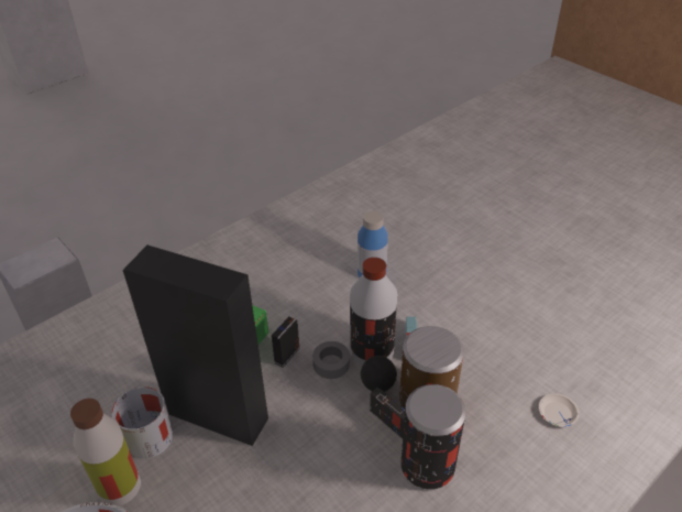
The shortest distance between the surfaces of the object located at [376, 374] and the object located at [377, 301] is 0.5 centimetres.
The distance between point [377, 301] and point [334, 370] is 12.4 centimetres.
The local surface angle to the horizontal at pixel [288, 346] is 90°.
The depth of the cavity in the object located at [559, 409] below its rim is 0.7 centimetres.
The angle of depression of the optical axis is 42°.
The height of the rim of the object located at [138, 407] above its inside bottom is 6.2 centimetres.
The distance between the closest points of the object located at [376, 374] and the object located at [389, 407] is 0.8 centimetres.
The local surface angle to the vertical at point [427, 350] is 90°.
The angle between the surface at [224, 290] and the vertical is 90°.
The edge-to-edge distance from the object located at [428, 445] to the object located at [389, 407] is 0.9 centimetres.
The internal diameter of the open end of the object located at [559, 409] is 4.6 centimetres.
